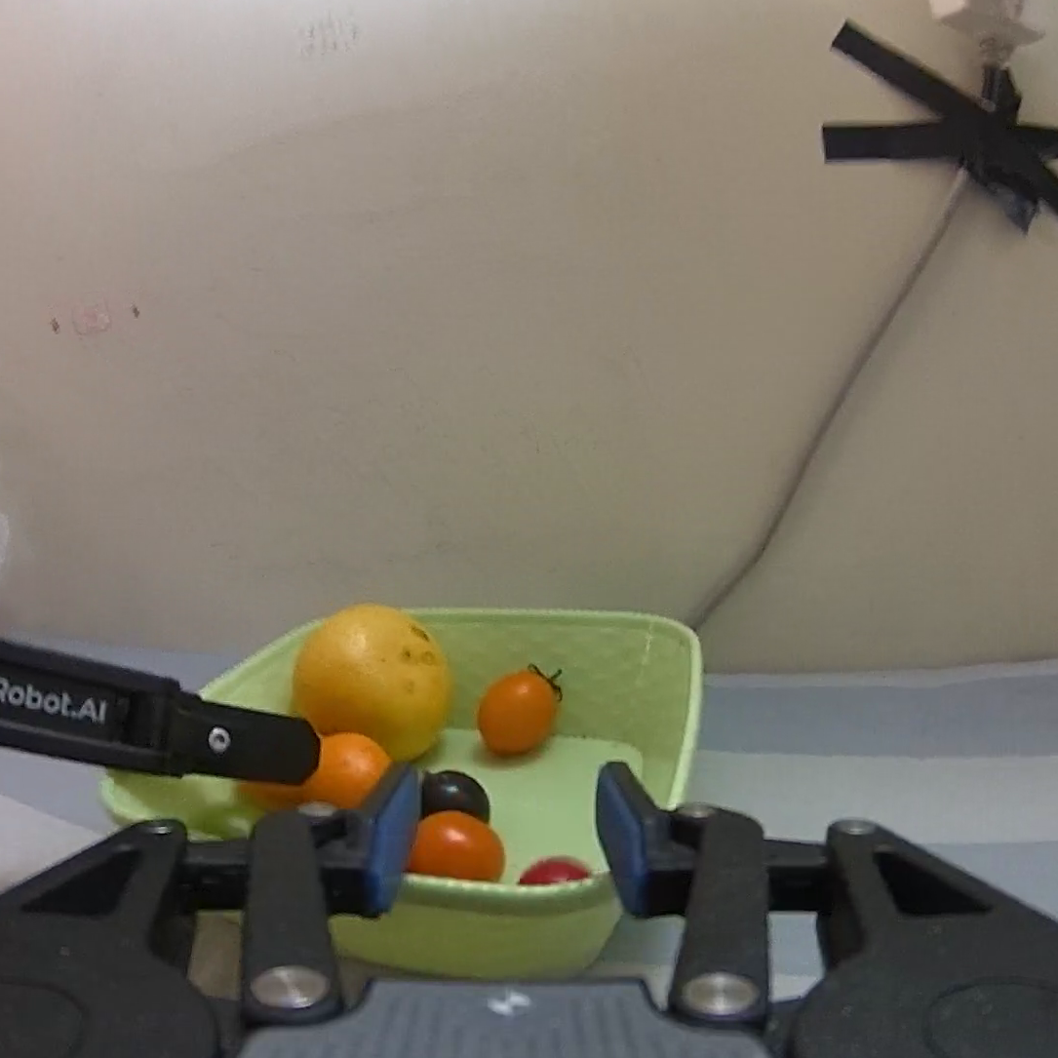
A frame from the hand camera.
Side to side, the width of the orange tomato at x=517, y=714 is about 3.0 cm.
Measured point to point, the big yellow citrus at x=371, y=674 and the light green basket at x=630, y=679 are 10.3 cm apart.
